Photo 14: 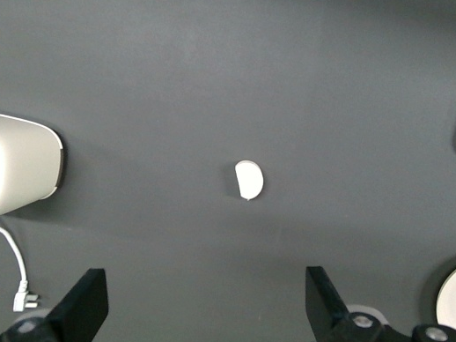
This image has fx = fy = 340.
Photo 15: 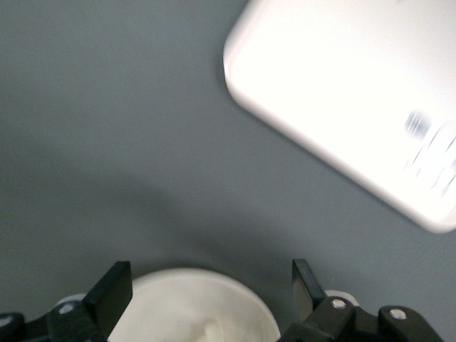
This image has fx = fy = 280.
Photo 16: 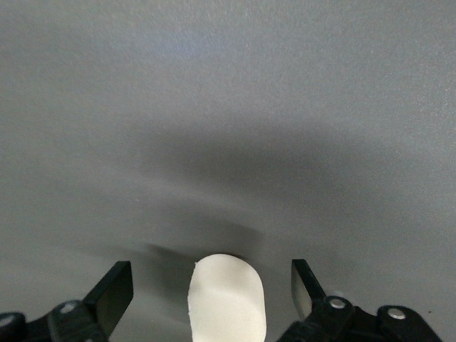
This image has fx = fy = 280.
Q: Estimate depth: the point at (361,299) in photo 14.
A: The point at (361,299) in photo 14 sits about 63.0 centimetres away.
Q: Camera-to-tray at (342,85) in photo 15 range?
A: Estimated at 26.6 centimetres.
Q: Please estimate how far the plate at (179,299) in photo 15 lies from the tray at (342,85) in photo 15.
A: My estimate is 27.1 centimetres.
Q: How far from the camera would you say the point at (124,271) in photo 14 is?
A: I'd say 64.3 centimetres.
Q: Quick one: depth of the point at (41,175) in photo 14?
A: Close to 54.3 centimetres.
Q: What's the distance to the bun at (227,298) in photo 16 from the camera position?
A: About 14.3 centimetres.
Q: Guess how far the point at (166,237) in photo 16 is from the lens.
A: It's 17.1 centimetres away.
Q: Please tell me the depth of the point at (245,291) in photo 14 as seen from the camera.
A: Looks like 63.8 centimetres.
